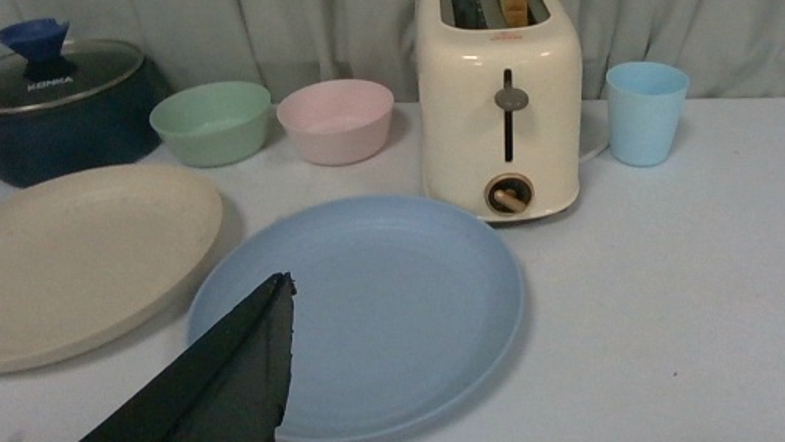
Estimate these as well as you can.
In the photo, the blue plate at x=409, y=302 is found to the left of the gripper.
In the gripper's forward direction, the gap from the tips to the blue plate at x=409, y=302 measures 0.25 meters.
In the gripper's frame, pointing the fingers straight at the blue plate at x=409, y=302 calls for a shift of 0.05 meters to the left and 0.26 meters down.
